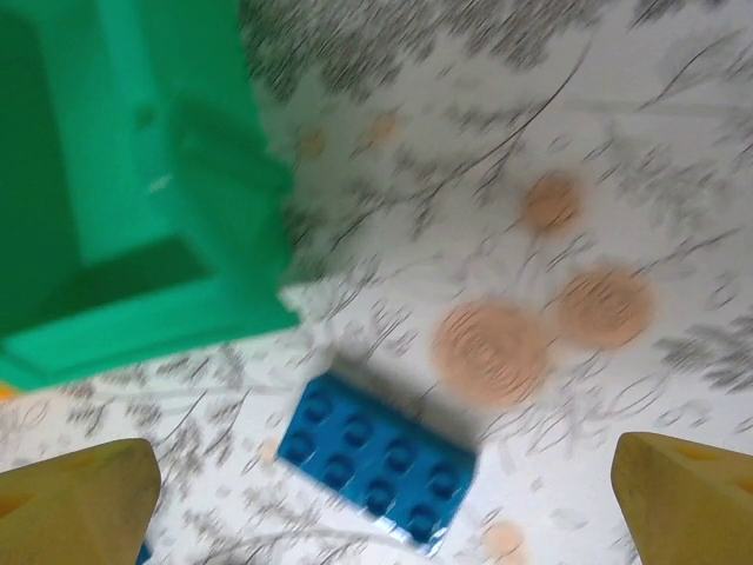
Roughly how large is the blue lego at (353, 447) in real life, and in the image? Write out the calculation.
Physical size: about 6.4 cm
Endpoints: (293, 414), (459, 508)
Size in the image = sqrt((459 - 293)^2 + (508 - 414)^2) = 191 px
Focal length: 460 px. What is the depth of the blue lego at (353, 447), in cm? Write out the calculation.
Depth = focal length * physical size / size in the image = 460 * 6.4 / 191 = 15.4 cm
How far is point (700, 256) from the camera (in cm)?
14.4
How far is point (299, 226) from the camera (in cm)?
18.1
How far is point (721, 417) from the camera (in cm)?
14.2
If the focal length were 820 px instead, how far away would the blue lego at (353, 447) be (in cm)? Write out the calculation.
Depth = focal length * physical size / size in the image = 820 * 6.4 / 191 = 27.5 cm
